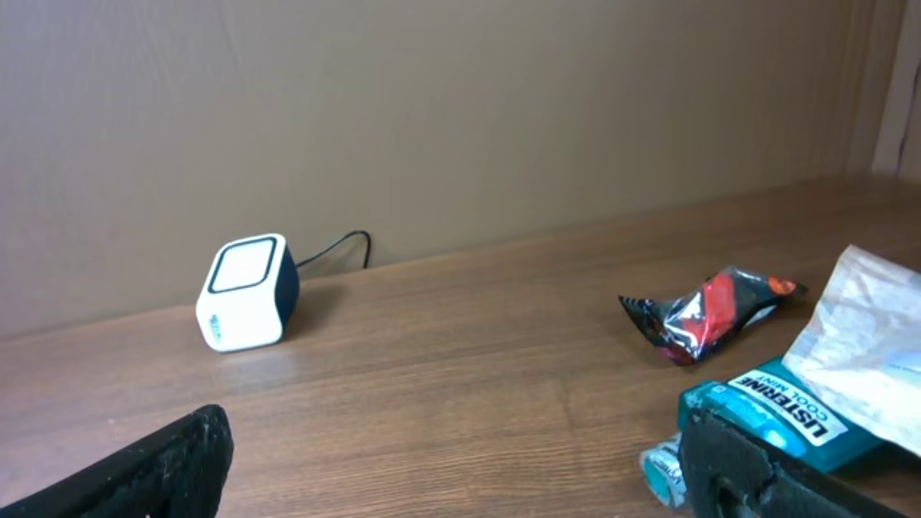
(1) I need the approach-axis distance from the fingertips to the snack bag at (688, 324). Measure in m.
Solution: The fingertips would come level with the snack bag at (688, 324) after a forward move of 0.249 meters.
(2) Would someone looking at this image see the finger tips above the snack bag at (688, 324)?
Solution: No.
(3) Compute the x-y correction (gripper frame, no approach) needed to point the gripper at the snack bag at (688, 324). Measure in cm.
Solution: The sideways and vertical offset from the gripper's axis to the snack bag at (688, 324) is 18.6 centimeters right and 13.4 centimeters down.
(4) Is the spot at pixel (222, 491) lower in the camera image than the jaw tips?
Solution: Yes.
